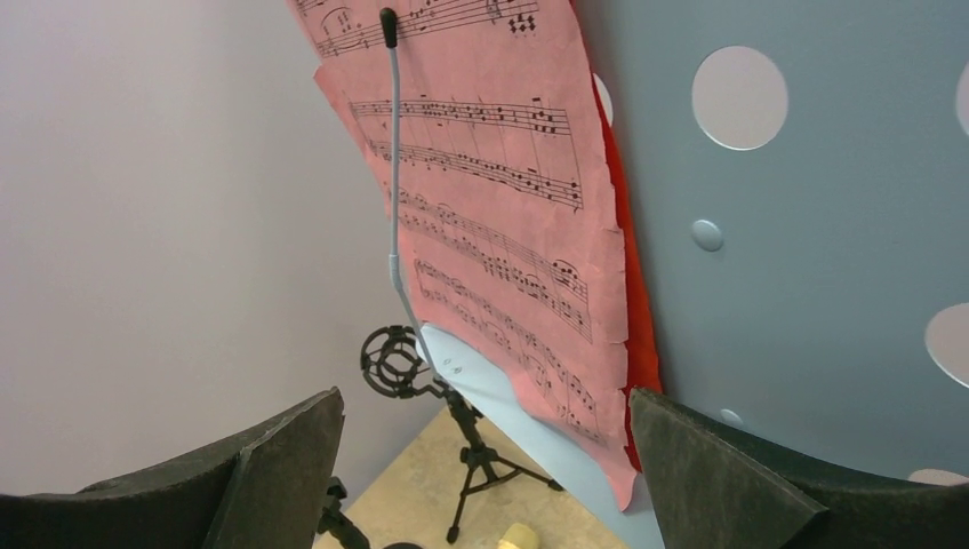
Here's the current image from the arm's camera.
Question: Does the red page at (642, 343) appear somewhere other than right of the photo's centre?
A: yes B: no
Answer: B: no

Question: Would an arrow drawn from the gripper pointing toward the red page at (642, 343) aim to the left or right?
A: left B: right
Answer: B: right

